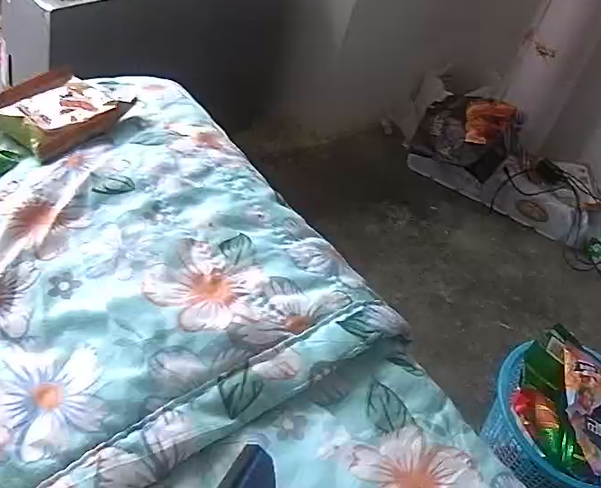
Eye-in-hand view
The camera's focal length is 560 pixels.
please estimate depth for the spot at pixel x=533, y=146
Maybe 1.430 m.
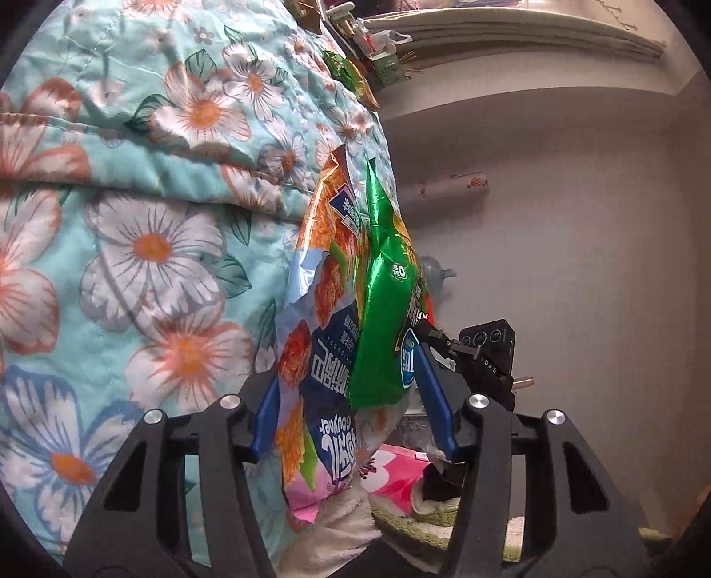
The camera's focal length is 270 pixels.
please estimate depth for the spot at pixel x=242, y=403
Maybe 0.075 m.
